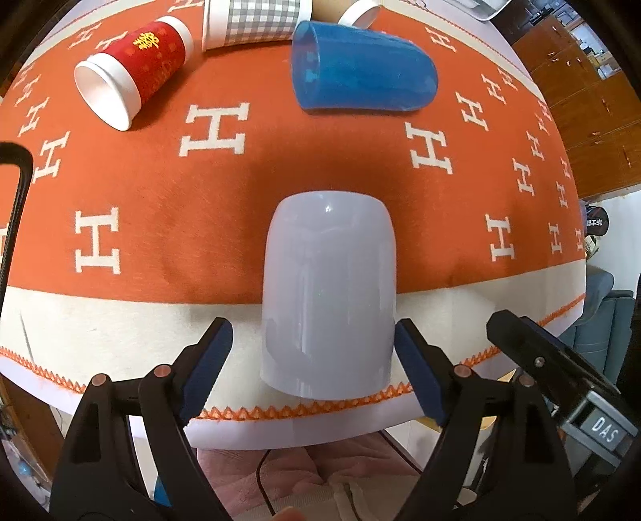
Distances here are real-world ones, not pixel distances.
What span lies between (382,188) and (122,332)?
21.9 centimetres

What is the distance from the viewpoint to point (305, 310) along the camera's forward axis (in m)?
0.10

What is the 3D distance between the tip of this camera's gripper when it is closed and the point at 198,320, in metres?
0.08

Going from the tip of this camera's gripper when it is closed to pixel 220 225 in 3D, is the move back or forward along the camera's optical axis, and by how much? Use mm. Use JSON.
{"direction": "forward", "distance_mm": 19}

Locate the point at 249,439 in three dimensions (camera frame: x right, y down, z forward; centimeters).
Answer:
(-4.9, 13.8, 14.0)

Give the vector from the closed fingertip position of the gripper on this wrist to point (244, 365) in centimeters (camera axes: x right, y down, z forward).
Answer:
(-4.6, 3.8, 1.5)

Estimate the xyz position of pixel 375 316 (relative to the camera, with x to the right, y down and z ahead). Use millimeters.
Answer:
(26, 27, 102)

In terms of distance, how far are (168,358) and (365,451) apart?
0.36 meters

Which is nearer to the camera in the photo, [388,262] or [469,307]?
[388,262]

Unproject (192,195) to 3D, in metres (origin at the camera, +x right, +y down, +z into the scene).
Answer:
(-0.082, -0.038, 0.147)

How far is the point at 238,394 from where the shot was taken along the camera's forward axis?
0.466 ft

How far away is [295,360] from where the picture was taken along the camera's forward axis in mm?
98

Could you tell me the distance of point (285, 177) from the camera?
0.16m

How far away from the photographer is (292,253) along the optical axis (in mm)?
106

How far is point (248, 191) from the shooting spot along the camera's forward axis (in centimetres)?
15.5

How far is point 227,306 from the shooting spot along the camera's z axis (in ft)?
0.48

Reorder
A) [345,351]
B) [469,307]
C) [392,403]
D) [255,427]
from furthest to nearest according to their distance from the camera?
1. [469,307]
2. [392,403]
3. [255,427]
4. [345,351]

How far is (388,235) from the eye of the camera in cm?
11.3

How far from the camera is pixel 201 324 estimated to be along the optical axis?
14.2 cm

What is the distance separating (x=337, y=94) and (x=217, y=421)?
241mm

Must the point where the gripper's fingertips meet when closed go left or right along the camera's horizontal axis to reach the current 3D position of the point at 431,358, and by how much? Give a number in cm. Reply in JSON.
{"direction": "right", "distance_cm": 4.5}

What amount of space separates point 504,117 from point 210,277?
421 mm

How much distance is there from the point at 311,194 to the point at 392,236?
0.142 feet

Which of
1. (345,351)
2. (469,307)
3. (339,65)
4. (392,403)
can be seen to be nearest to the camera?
(345,351)

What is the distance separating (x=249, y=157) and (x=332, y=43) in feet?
0.32

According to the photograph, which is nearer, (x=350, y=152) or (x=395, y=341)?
(x=395, y=341)
